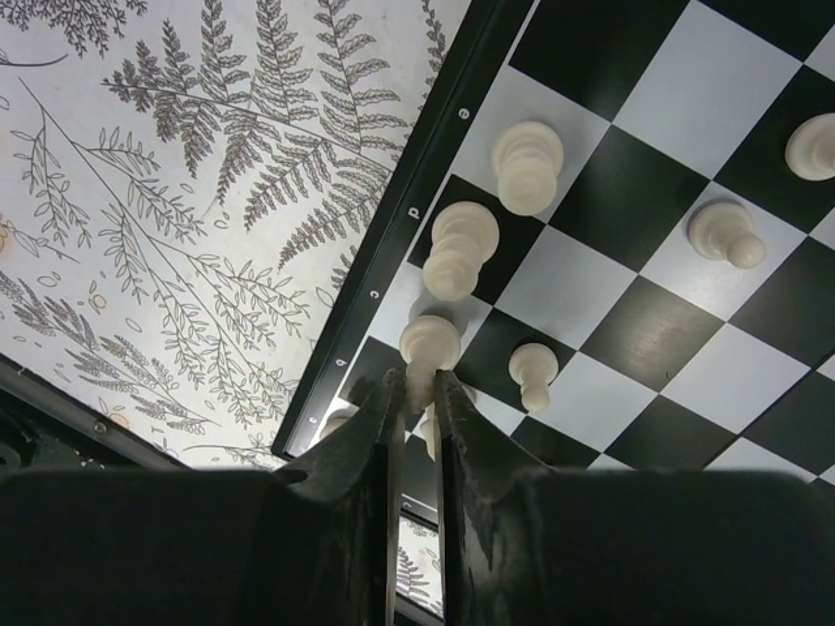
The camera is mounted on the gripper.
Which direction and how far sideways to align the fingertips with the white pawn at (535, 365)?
0.038 meters to the right

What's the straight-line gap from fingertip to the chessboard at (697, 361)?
0.090 meters

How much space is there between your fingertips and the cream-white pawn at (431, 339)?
0.018 meters

